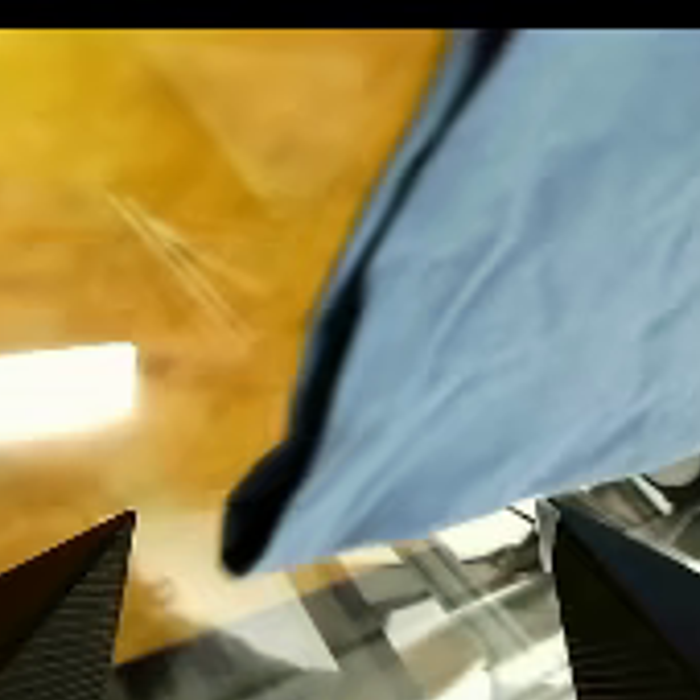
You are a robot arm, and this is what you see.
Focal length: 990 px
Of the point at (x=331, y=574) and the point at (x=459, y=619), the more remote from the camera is the point at (x=459, y=619).
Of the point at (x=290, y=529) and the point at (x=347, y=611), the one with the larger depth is the point at (x=347, y=611).
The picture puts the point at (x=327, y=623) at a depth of 32 cm.
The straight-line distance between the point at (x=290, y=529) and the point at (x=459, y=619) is 12 cm.
